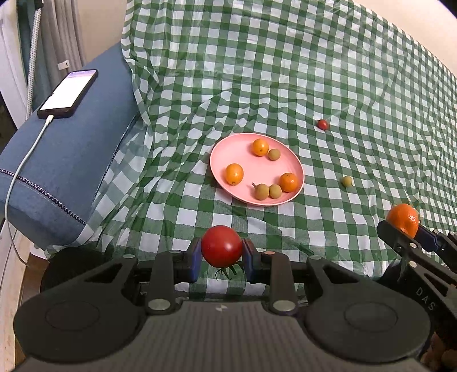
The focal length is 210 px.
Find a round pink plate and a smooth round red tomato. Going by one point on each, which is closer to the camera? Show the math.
Round pink plate: pixel (234, 149), depth: about 46.5 cm
Smooth round red tomato: pixel (221, 243), depth: about 13.4 cm
Depths: 13.4 < 46.5
Closer: smooth round red tomato
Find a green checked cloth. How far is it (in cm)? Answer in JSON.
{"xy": [216, 69], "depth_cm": 58.2}
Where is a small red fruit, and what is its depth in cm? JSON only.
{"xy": [322, 124], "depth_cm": 55.6}
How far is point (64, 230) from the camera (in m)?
0.230
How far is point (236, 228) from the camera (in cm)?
36.2
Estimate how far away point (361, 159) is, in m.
0.524
